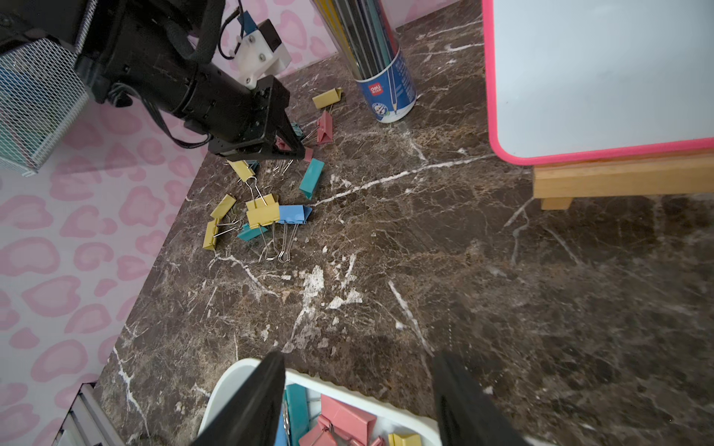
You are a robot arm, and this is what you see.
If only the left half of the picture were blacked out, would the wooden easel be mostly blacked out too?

No

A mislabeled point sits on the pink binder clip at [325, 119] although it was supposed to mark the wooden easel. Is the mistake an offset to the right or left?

Left

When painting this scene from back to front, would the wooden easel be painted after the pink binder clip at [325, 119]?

Yes

